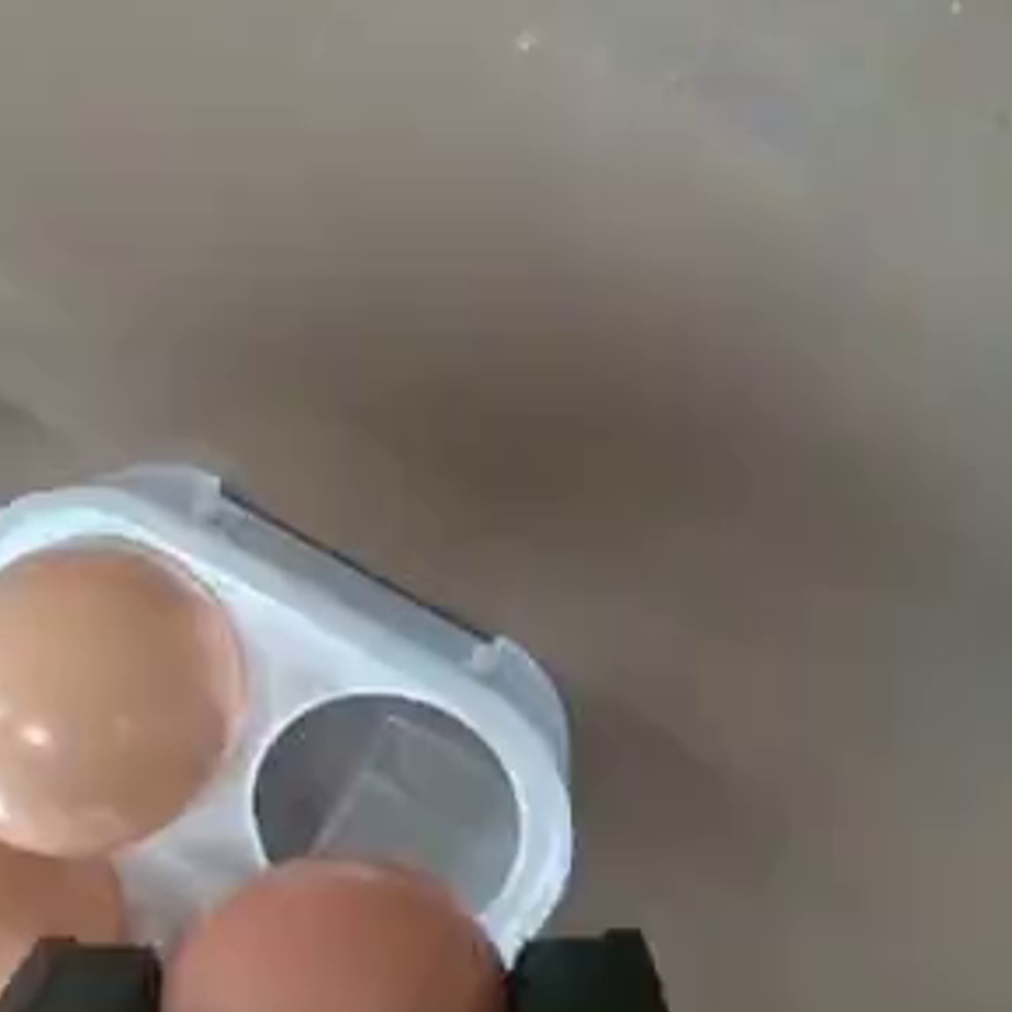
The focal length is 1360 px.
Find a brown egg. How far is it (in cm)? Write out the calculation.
Position in the image: (85, 691)
Edge pixels: (12, 842), (155, 557)
Apparent size = √((155 - 12)² + (842 - 557)²) = 319 px
Real size ≈ 4.3 cm
Distance from the camera = focal length × real size / apparent size = 1360 × 4.3 / 319 = 18.3 cm
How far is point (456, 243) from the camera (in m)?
0.210
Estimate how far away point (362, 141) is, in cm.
20.8
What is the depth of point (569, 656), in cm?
22.4
